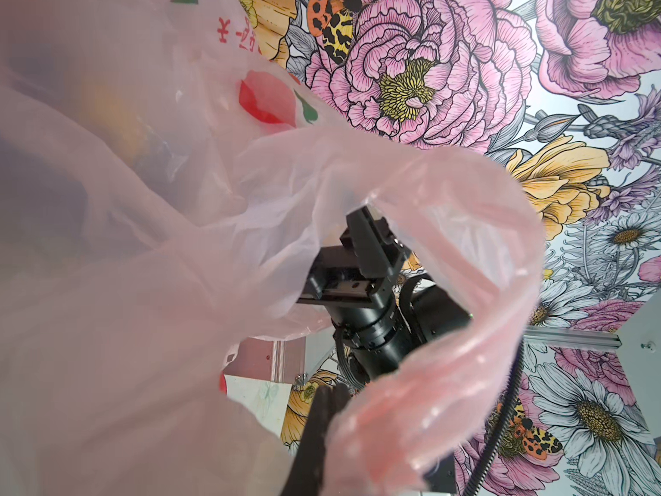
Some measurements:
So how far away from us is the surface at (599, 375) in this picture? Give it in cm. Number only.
85.3
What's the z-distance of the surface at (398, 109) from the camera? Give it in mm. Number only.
496
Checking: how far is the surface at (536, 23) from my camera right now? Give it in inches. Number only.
15.2
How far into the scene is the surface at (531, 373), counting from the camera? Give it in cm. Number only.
89.0
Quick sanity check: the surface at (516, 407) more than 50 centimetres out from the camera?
Yep
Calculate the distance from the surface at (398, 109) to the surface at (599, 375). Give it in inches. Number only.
37.7
